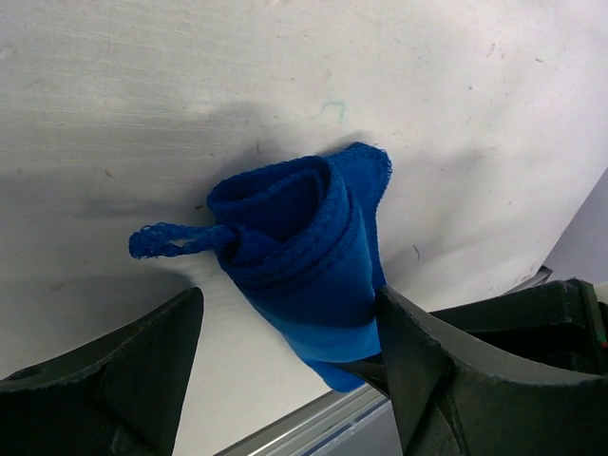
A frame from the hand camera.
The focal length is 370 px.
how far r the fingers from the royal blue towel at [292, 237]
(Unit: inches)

about 1.3 in

